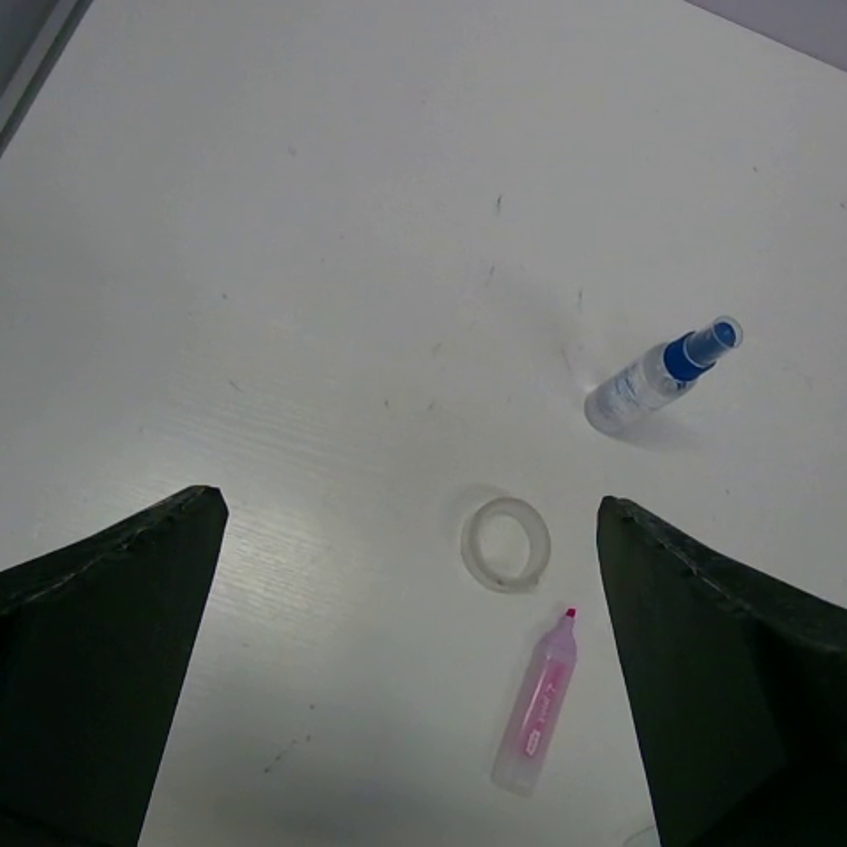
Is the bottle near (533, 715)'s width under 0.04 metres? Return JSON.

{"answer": true}

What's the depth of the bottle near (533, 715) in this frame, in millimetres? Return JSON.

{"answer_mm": 384}

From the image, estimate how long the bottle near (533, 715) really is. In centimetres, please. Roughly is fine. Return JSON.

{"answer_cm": 10}

